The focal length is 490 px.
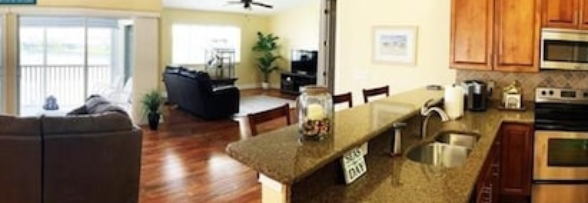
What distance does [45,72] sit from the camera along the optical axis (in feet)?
25.9

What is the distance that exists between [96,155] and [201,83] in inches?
173

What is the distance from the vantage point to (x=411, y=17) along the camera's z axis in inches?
191

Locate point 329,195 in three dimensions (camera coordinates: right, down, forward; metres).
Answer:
(0.13, 0.33, 1.75)

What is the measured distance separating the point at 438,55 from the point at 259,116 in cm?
309

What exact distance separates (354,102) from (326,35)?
5.74 feet

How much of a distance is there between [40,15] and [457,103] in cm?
615

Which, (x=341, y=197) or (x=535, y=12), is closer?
(x=341, y=197)

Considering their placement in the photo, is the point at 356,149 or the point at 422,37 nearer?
the point at 356,149

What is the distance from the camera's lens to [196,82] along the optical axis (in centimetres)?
809

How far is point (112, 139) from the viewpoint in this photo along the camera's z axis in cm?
373

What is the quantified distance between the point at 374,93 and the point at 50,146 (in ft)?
8.61

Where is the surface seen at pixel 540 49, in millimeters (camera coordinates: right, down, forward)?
(2041, -435, 4054)

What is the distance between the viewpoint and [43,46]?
25.2 ft

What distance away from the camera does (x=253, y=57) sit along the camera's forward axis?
43.8 feet

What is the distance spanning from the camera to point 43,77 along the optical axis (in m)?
7.90

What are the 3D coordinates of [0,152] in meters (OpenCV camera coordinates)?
(-2.14, 0.37, 3.52)

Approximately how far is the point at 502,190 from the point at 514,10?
1492mm

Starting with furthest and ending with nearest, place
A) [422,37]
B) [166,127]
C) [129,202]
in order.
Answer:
[166,127] → [422,37] → [129,202]

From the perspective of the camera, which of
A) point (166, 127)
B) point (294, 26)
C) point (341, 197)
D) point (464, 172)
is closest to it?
point (341, 197)

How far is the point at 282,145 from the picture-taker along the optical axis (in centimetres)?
180

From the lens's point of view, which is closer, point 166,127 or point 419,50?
point 419,50

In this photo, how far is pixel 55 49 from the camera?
776 cm
